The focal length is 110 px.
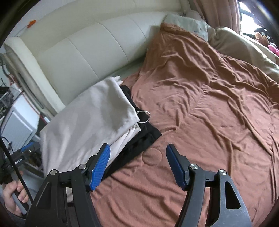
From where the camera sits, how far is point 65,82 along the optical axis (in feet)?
1.815

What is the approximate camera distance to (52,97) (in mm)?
524

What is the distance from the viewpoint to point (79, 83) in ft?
2.034

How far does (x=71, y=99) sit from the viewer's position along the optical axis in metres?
0.615

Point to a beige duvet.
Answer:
[244, 47]

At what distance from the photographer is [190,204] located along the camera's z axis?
0.133 feet

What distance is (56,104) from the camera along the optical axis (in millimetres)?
554

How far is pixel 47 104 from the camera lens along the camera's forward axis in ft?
1.674

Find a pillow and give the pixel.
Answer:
[187, 22]
